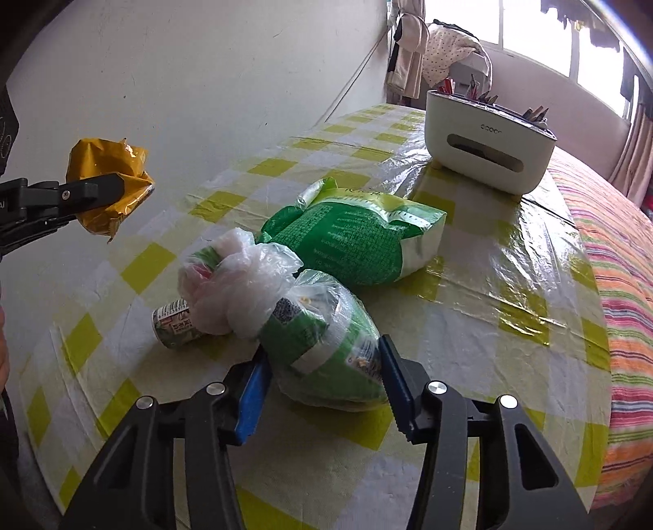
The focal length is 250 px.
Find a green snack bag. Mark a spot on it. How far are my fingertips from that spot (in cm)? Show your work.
Where the fingertips would meet: at (328, 346), depth: about 12.9 cm
Green snack bag: at (366, 238), depth: about 14.7 cm
Forward = object depth - fingertip depth = 14.7 - 12.9 = 1.8 cm
Right of the fingertips: about 2.3 cm
Down from the fingertips: about -6.0 cm
Straight-line distance = sqrt(forward^2 + right^2 + down^2) = sqrt(1.8^2 + 2.3^2 + (-6.0)^2) = 6.7 cm
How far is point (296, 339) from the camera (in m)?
0.095
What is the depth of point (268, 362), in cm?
10.3
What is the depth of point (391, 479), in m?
0.098
